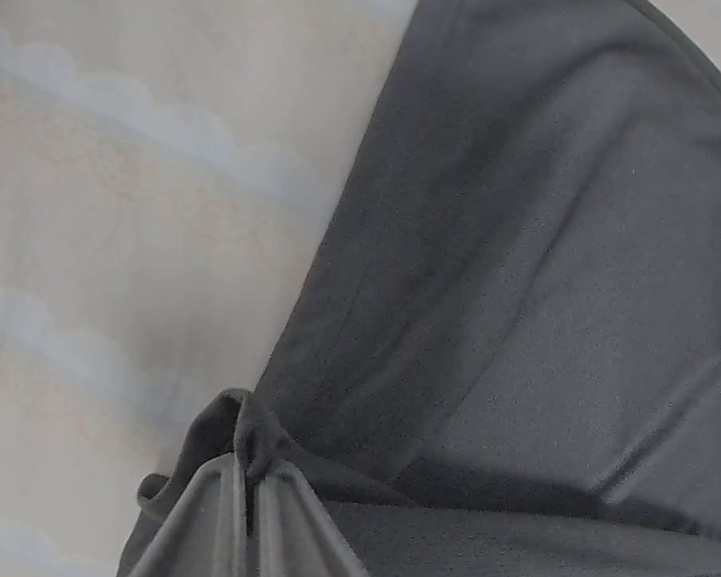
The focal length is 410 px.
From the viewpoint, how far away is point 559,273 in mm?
144

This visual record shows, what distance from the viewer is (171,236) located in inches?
4.44

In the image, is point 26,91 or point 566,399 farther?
point 566,399

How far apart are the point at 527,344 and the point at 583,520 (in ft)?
0.275

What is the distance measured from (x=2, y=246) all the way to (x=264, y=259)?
0.274 feet

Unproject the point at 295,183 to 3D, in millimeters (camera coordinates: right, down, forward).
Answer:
(-19, -32, 122)

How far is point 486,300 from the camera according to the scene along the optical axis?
13.1cm

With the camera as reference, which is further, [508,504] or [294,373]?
[508,504]

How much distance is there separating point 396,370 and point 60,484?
0.115 m

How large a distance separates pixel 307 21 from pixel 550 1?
0.095 metres

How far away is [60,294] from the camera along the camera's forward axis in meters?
0.103

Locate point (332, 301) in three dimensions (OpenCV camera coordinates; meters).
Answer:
(-0.008, 0.004, 0.122)

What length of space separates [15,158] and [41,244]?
0.096 feet

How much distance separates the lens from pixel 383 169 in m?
0.126

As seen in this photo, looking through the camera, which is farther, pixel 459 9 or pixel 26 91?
pixel 459 9

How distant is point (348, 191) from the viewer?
125mm

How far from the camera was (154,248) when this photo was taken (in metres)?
0.111

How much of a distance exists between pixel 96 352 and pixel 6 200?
0.185ft

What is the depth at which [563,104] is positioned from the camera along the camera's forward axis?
14.2 centimetres

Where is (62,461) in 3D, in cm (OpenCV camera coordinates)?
(-9.2, 5.9, 10.6)

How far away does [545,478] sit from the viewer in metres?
0.148
